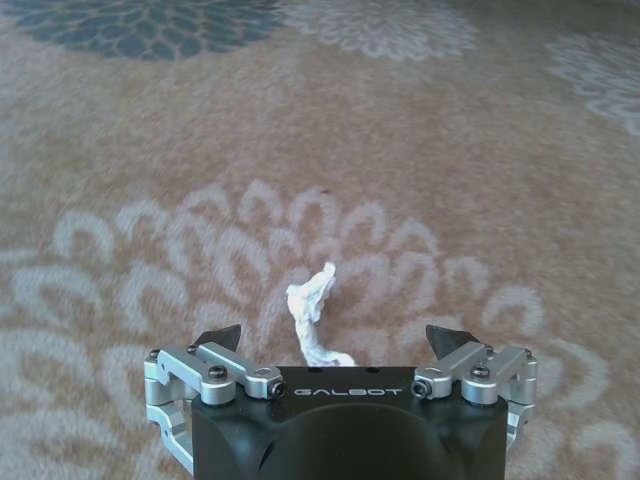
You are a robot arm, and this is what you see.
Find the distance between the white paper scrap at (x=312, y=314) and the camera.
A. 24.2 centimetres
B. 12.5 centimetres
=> A
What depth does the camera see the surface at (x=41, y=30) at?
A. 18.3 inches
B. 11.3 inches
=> A
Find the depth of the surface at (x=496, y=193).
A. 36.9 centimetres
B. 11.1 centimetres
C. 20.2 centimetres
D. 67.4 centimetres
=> A
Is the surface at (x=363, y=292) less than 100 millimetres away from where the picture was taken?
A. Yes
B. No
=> B
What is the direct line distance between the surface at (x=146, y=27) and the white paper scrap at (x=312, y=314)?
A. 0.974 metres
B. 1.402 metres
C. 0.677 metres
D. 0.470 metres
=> D
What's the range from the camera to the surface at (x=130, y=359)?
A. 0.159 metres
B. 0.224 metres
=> B
